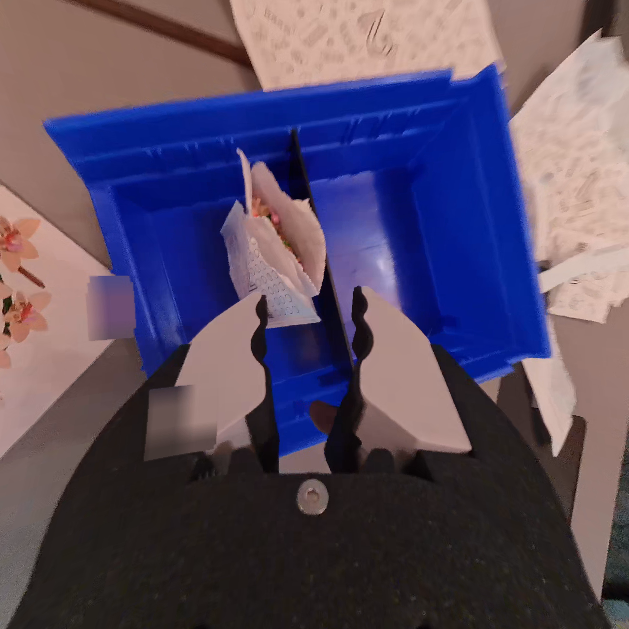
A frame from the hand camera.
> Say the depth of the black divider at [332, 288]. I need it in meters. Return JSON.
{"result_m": 0.191}
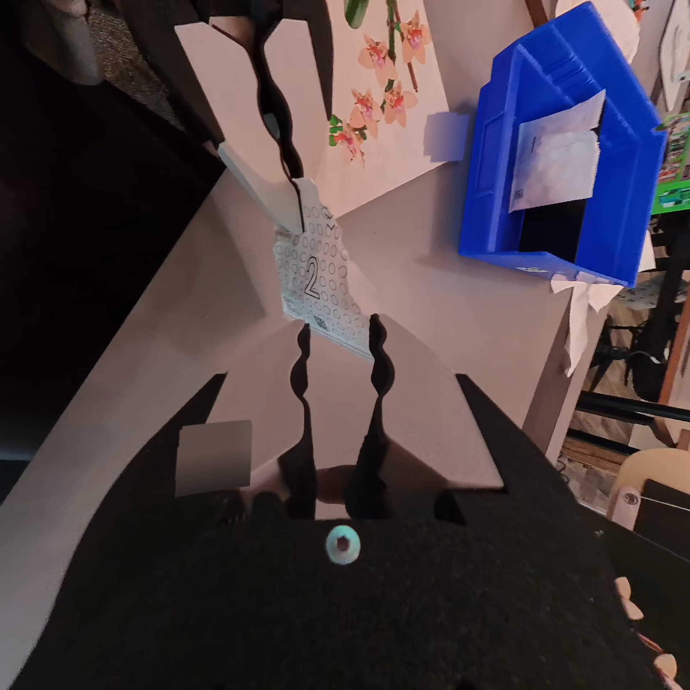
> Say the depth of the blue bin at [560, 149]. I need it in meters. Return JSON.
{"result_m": 0.339}
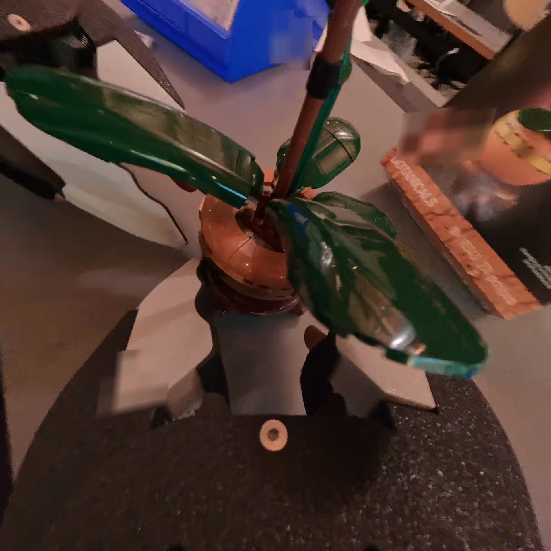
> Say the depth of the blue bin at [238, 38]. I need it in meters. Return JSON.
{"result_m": 0.262}
